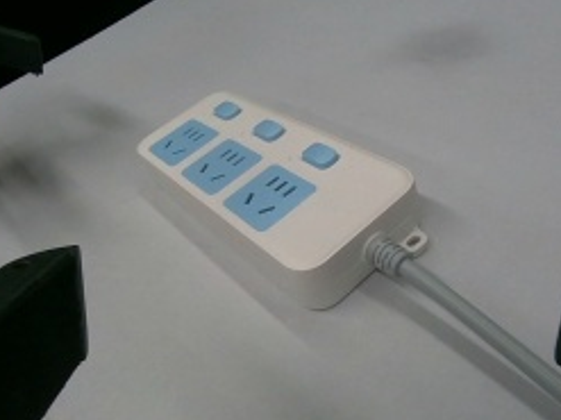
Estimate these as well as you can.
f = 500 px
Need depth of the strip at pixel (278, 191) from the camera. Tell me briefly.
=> It's 22.9 cm away.
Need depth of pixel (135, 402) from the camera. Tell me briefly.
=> It's 20.4 cm away.
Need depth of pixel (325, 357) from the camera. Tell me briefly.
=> It's 19.5 cm away.
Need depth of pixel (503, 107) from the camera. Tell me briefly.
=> It's 27.2 cm away.
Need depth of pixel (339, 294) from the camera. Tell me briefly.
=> It's 20.7 cm away.
